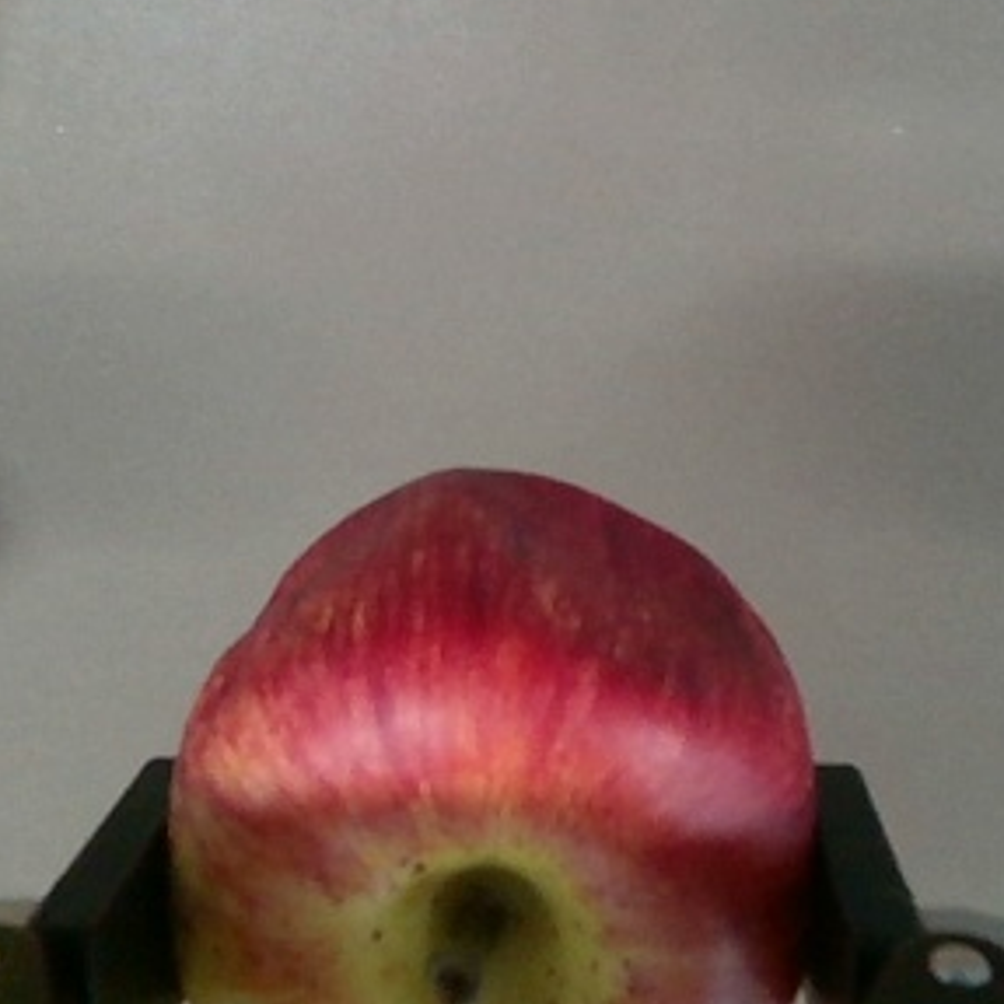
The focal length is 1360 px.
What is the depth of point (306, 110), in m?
0.339
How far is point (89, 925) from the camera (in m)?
0.120
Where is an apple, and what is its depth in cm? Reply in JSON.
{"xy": [491, 792], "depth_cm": 12.3}
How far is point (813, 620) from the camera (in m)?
0.371
